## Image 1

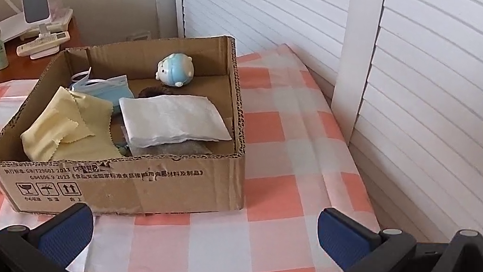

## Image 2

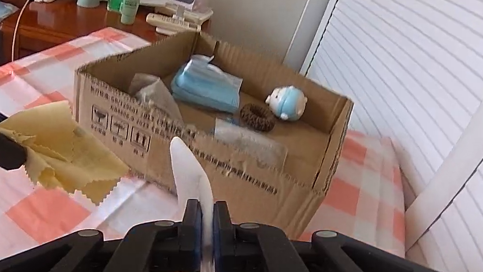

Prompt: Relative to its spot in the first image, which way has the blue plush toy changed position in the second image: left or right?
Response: Right

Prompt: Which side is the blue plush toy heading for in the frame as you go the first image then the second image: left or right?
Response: Right

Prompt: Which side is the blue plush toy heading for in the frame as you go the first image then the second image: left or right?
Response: Right

